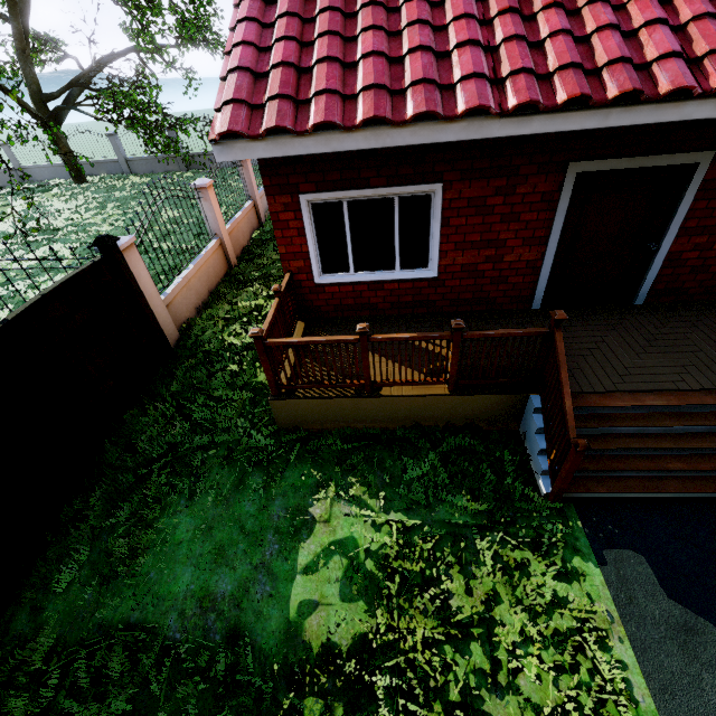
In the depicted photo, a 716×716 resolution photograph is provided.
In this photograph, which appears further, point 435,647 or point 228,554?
point 228,554

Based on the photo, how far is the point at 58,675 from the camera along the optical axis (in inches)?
138

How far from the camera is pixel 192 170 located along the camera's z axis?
21.3 meters

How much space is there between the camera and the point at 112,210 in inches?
627

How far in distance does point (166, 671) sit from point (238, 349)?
15.3 feet

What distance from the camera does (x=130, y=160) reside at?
21562mm

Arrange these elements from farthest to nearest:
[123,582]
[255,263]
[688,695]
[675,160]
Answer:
1. [255,263]
2. [675,160]
3. [123,582]
4. [688,695]

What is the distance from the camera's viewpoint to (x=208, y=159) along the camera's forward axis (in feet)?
67.8

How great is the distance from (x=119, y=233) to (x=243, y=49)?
36.8 ft

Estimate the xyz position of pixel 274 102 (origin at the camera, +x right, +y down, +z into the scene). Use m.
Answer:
(-0.96, -2.96, 4.14)

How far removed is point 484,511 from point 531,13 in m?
6.00

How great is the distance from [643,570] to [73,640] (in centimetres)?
593

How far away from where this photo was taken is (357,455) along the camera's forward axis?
499 centimetres

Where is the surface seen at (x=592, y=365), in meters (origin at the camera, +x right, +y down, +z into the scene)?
(3.22, 0.10, 4.93)

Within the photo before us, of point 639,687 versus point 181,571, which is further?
point 181,571

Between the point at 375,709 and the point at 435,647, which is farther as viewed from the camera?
the point at 435,647

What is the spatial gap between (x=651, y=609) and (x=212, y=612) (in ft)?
14.3

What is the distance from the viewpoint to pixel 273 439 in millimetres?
5340

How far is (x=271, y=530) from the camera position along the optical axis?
169 inches

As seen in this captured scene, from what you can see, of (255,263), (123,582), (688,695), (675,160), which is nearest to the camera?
(688,695)

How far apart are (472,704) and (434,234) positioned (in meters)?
5.36

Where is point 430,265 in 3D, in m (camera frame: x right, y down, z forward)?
(1.15, -1.47, 5.72)

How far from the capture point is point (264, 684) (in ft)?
10.9
